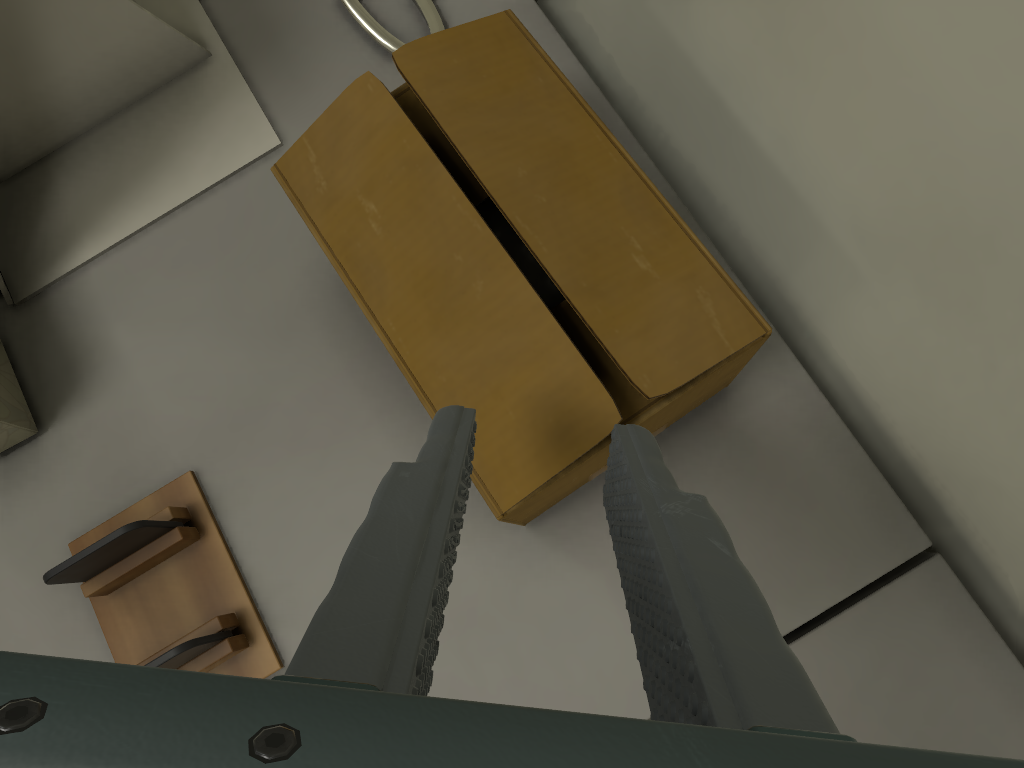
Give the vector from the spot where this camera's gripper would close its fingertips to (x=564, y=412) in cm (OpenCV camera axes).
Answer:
(1.1, -1.0, 6.0)

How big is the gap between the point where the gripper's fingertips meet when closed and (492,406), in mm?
74

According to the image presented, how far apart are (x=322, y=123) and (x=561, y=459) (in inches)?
7.06

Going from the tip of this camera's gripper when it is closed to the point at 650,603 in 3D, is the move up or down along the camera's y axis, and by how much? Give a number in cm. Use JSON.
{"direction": "down", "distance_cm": 2.1}

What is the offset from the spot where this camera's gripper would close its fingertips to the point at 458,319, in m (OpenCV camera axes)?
(-0.030, -0.046, 0.078)

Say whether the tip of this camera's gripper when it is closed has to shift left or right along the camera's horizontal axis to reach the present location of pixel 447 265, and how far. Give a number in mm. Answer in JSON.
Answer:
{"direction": "left", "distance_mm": 34}

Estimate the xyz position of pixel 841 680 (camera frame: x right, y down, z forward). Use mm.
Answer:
(158, 142, 343)

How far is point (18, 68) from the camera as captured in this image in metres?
0.401

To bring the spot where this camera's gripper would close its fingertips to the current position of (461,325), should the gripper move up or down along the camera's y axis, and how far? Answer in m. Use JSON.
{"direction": "up", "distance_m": 0.044}

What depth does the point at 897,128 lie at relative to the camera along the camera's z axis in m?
0.242

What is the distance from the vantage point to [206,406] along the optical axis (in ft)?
1.350

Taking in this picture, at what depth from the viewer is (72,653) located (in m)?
0.390

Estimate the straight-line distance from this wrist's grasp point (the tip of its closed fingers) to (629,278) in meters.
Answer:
0.101

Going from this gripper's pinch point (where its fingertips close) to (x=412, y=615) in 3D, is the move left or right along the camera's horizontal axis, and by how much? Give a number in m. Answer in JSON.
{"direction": "left", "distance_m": 0.023}

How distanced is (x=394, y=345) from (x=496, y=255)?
0.057 metres

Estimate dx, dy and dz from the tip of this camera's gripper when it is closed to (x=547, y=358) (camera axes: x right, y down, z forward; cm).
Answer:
(0.5, -3.0, 6.4)

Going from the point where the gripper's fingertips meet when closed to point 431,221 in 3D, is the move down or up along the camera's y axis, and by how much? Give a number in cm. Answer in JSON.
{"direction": "up", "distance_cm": 8.6}

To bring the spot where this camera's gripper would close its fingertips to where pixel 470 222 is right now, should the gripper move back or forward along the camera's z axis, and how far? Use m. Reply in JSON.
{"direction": "forward", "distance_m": 0.078}

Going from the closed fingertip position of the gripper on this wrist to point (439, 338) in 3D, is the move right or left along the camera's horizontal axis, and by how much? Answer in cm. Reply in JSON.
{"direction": "left", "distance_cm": 3.7}
